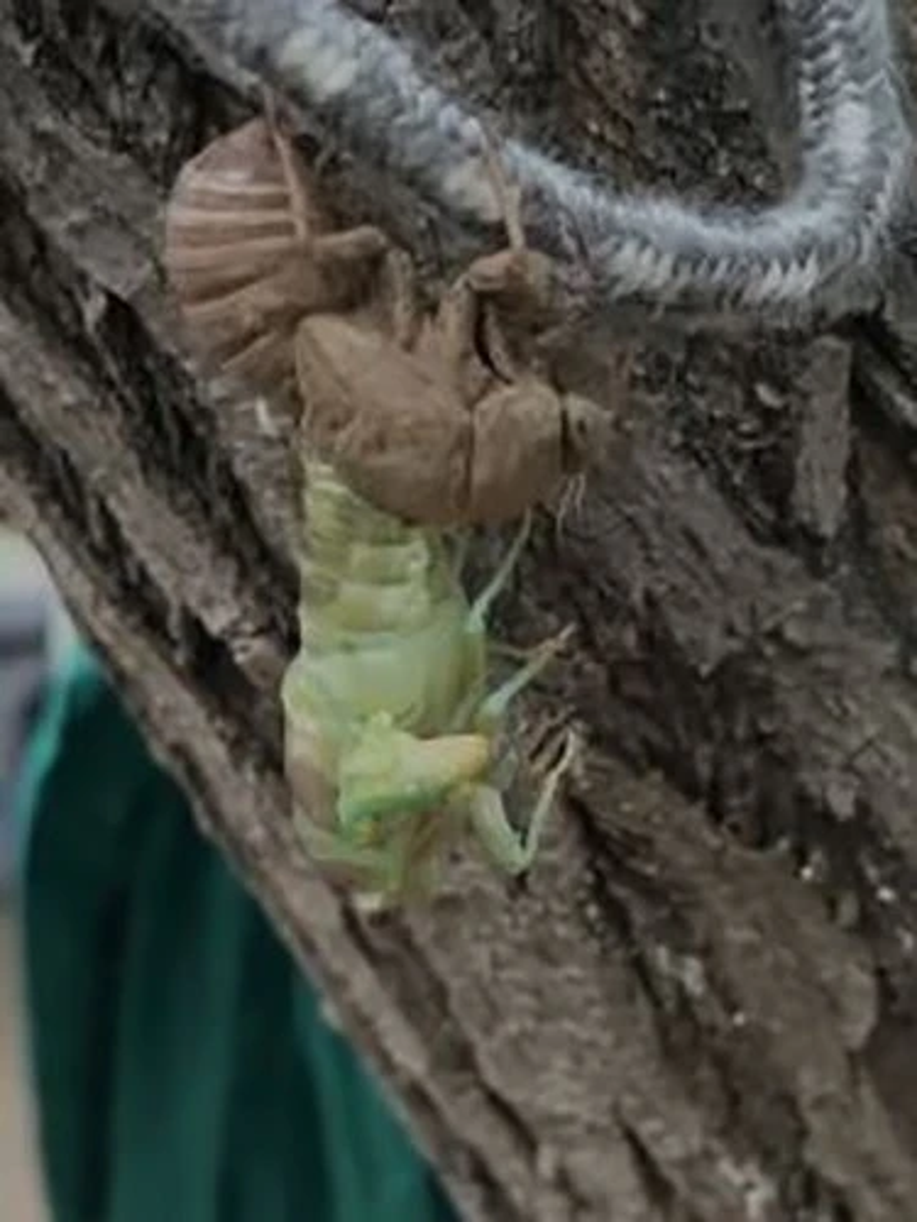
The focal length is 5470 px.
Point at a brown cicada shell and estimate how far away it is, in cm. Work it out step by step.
Position in the image: (257, 255)
Opposite edges: (245, 125), (270, 392)
Apparent span = √((270 − 245)² + (392 − 125)²) = 268 px
Actual span ≈ 1.6 cm
Depth = focal length × actual span / apparent span = 5470 × 1.6 / 268 = 32.7 cm
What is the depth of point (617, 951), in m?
0.409
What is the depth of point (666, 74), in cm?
36.0
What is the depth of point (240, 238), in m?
0.326
